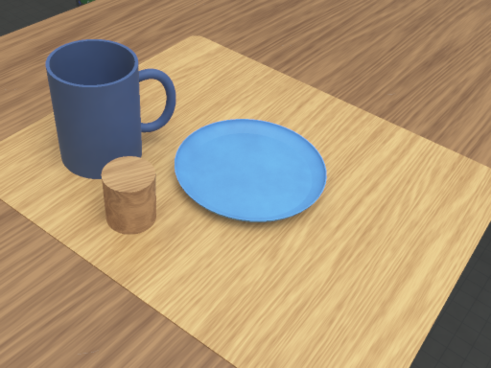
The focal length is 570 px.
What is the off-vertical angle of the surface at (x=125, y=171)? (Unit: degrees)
90°
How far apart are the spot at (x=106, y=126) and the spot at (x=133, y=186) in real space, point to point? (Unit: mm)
73 mm
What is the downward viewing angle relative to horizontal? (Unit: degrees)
43°
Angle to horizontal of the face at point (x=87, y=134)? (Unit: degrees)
90°
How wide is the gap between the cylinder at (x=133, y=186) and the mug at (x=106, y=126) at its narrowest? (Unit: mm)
33 mm
